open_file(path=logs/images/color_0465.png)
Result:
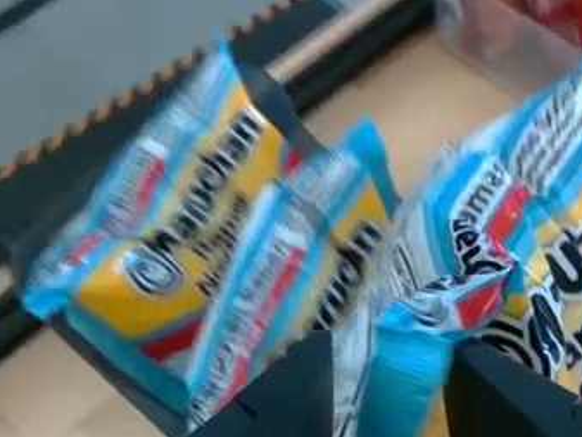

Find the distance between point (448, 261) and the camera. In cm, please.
The depth is 10.7 centimeters.

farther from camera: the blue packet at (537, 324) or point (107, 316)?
Point (107, 316), I'd say.

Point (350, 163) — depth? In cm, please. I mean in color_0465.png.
The depth is 19.5 centimeters.

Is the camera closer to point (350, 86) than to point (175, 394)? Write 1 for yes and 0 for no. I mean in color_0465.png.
0

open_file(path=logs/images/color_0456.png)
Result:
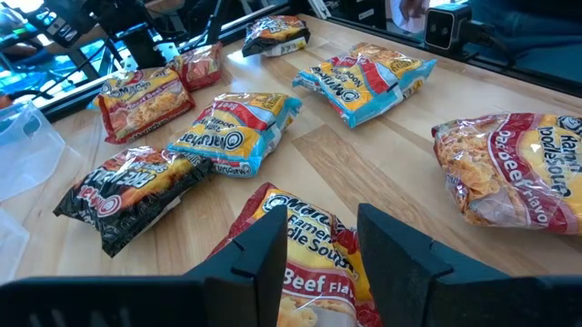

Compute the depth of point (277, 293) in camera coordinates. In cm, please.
It's 8.3 centimeters away.

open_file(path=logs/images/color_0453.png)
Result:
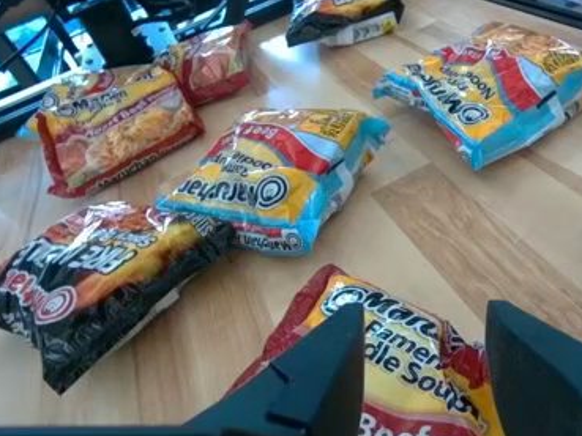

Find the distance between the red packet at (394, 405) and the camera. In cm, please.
Depth: 17.4 centimeters.

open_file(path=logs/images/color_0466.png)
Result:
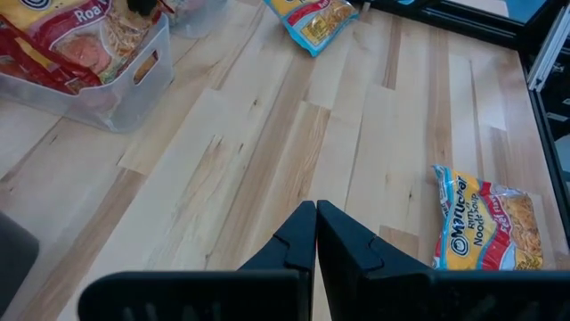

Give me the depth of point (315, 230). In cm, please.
Around 8.2 centimeters.

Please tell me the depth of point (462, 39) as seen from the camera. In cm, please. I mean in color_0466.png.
Roughly 55.9 centimeters.

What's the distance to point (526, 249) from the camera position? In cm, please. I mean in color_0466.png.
The camera is 29.4 centimeters from point (526, 249).

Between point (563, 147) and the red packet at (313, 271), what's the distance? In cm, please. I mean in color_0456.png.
Roughly 17.0 centimeters.

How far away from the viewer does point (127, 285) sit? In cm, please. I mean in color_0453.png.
It's about 28.6 centimeters away.

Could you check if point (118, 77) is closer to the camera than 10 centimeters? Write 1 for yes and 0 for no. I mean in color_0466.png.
0

